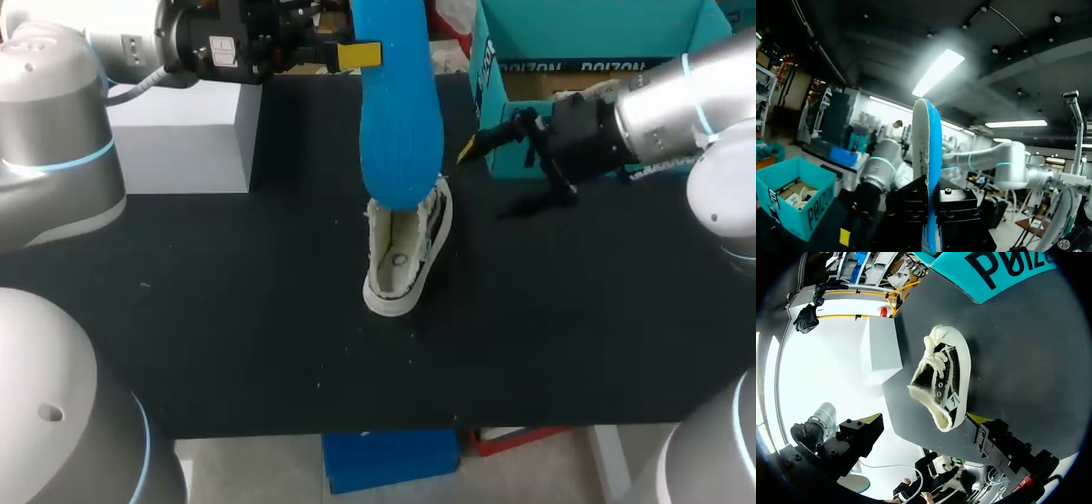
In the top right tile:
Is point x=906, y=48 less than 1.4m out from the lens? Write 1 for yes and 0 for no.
0
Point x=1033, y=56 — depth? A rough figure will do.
1.2m.
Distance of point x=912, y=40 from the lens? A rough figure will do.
2.2m.
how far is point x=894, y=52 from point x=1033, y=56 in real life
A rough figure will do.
2.7m.
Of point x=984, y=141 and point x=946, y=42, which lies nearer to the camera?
Point x=946, y=42.
